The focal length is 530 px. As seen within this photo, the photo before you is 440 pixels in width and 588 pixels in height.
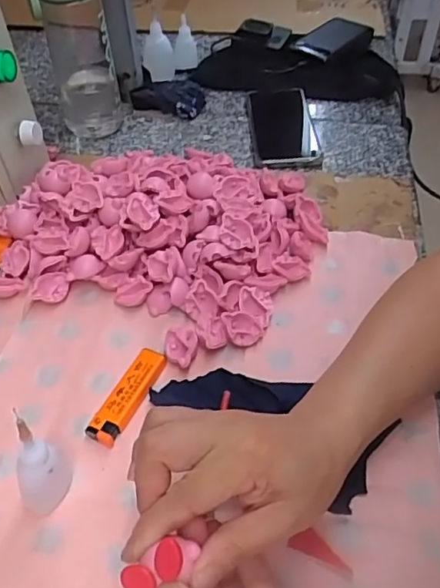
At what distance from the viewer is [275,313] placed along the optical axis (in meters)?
0.46

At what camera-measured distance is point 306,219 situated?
506 mm

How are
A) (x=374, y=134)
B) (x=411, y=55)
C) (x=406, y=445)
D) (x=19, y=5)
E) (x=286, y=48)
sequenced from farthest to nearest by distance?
(x=411, y=55), (x=19, y=5), (x=286, y=48), (x=374, y=134), (x=406, y=445)

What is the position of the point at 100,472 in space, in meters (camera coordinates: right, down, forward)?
(-0.083, 0.124, 0.371)

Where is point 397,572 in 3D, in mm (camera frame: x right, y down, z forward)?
(105, 165, 323)

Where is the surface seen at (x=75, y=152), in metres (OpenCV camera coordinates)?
(-0.176, -0.170, 0.632)

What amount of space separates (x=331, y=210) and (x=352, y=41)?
340 millimetres

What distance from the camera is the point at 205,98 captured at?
69.3 cm

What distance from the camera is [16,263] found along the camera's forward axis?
0.48m

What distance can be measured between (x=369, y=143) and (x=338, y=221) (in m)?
0.15

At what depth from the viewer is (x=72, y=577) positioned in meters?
0.33

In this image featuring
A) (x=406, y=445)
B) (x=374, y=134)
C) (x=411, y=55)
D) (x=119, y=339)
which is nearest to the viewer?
(x=406, y=445)

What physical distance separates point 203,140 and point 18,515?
451mm

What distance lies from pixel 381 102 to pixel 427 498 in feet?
1.66

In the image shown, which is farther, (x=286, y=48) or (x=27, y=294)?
(x=286, y=48)

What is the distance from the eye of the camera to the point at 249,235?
46.7 centimetres

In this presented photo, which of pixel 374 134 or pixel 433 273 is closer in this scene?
pixel 433 273

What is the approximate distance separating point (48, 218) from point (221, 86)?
0.34 metres

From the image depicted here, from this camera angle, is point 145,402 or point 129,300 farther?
point 129,300

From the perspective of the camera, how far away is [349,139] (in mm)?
630

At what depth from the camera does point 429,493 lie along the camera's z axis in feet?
1.16

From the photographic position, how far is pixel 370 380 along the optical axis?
33.0 centimetres

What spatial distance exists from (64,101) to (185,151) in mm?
212
